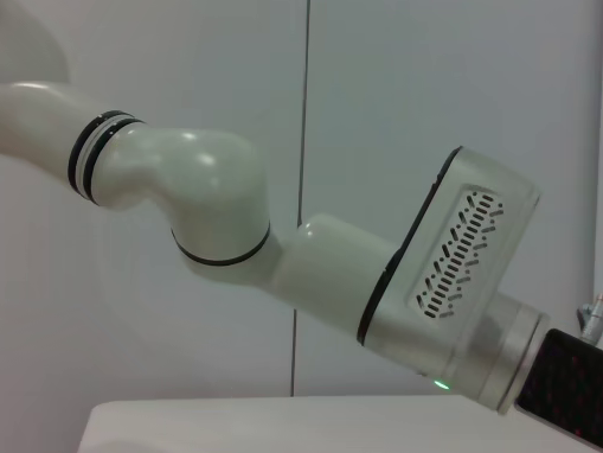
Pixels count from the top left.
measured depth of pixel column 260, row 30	821 mm
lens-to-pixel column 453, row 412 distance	835 mm
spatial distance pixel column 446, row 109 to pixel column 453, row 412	358 mm
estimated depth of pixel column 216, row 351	851 mm
